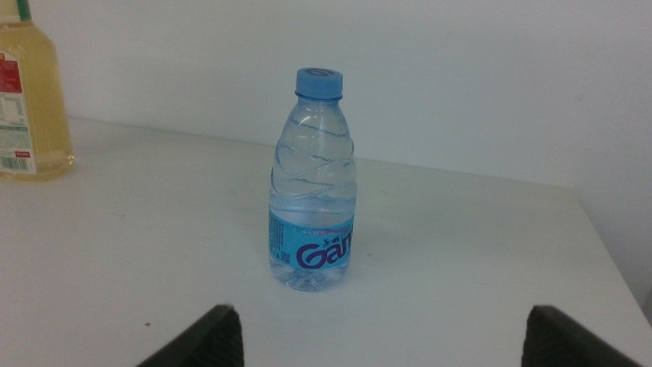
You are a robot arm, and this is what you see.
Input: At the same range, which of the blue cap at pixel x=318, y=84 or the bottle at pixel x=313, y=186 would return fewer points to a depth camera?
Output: the blue cap
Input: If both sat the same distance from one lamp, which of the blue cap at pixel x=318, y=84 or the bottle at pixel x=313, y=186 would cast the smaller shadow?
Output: the blue cap
